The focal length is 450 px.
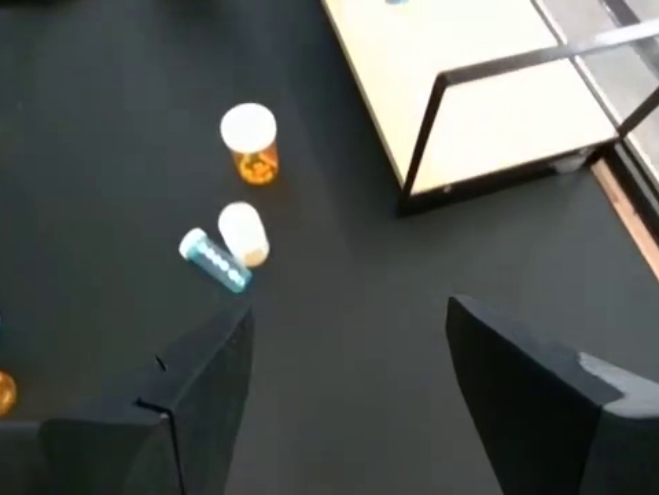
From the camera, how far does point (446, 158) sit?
1.237ft

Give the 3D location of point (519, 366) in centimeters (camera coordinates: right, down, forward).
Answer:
(3.2, 2.0, 7.5)

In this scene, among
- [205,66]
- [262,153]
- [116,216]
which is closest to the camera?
[262,153]

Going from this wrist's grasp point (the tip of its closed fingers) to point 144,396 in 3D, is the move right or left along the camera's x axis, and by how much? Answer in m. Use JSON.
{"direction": "left", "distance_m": 0.034}

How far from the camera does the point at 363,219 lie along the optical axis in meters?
0.407

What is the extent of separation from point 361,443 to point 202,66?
403 mm

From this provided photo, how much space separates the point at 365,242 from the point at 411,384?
0.410 feet

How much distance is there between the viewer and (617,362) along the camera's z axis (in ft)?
1.174

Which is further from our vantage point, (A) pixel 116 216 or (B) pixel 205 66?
(B) pixel 205 66

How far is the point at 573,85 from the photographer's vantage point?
40.4 centimetres

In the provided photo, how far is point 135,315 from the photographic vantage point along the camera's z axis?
37.3cm

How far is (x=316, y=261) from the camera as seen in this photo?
392mm

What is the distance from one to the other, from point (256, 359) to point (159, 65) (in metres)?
0.335

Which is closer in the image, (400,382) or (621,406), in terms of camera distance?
(621,406)

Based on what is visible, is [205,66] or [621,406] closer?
[621,406]

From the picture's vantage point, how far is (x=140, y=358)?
0.360m

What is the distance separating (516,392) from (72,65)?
1.822ft

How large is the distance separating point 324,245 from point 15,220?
29.0 centimetres

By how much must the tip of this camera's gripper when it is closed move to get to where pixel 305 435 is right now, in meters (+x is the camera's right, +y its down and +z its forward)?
(-0.026, 0.125, 0.230)

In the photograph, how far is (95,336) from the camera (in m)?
0.366

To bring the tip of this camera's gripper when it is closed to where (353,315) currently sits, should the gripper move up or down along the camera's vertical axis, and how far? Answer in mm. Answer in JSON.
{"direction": "down", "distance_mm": 39}

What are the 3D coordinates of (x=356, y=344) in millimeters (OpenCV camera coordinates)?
(22, 79, 365)

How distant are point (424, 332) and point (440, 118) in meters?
0.184

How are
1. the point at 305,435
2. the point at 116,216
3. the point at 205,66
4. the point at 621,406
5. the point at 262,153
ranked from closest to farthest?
the point at 621,406
the point at 305,435
the point at 262,153
the point at 116,216
the point at 205,66

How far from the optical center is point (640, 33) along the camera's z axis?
253 millimetres

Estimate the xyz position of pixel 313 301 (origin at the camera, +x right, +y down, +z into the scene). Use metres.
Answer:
(-0.014, 0.046, 0.378)

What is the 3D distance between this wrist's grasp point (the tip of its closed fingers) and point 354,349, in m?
0.262
